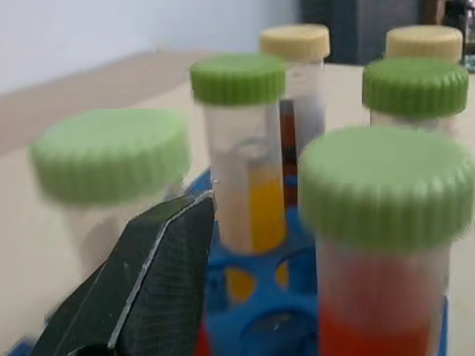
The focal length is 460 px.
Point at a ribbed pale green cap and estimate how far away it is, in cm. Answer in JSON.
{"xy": [102, 158], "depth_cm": 9.5}
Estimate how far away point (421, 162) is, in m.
0.085
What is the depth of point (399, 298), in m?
0.088
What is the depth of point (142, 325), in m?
0.063
